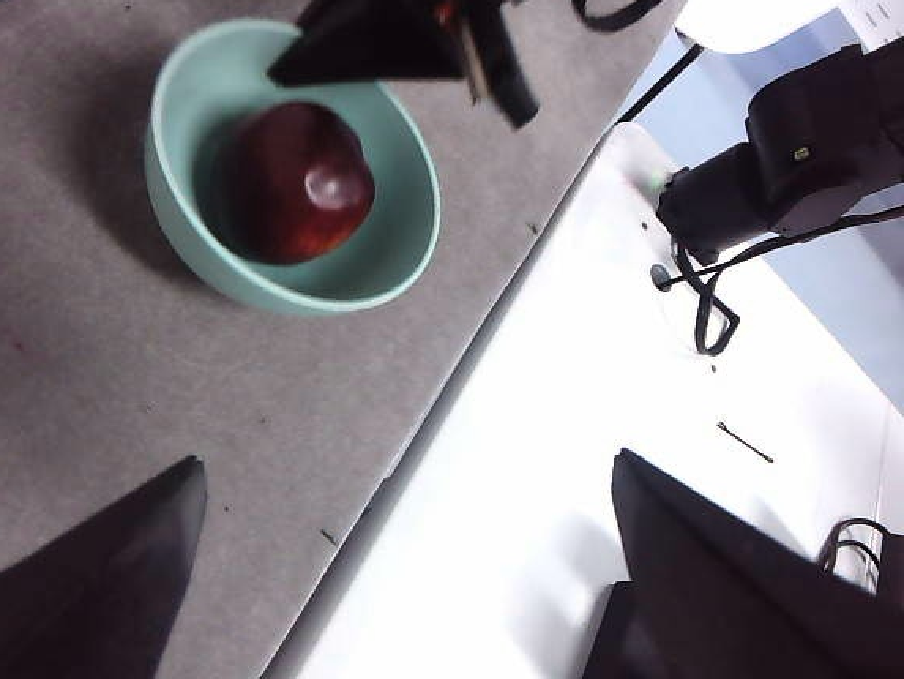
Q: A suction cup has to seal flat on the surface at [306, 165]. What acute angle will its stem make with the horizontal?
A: 65°
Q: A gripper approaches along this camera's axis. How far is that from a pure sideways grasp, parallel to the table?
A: 50°
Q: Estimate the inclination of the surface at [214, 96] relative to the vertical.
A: 32°
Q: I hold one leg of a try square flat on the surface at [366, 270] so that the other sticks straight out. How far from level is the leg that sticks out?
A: 28°
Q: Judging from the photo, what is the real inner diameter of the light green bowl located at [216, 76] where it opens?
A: 112 millimeters
